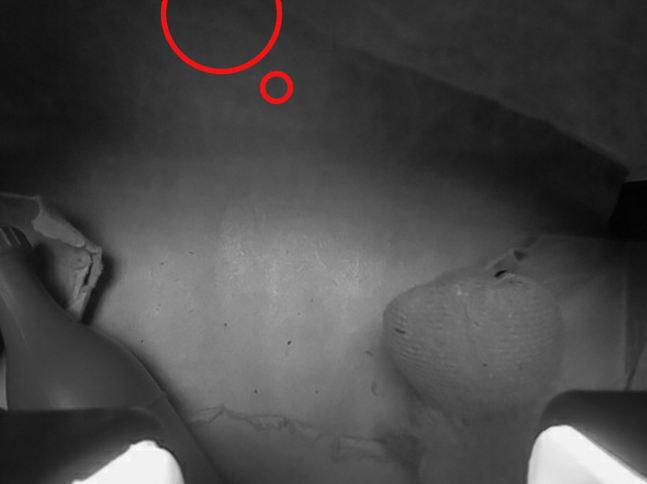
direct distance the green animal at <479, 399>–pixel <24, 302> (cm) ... 10
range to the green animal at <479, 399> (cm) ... 9
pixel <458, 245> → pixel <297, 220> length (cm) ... 5
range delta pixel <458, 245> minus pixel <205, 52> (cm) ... 2
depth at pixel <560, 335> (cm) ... 9
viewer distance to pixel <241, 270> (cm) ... 13
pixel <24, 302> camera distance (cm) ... 11
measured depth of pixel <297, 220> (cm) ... 13
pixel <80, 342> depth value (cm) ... 10
